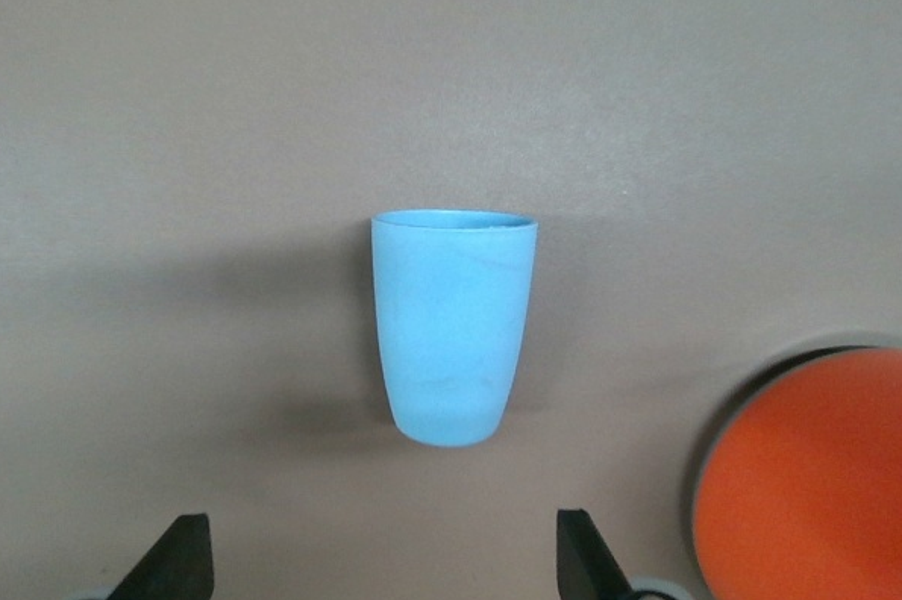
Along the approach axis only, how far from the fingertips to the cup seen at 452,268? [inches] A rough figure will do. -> About 4 inches.
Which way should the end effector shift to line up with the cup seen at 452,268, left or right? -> Right.
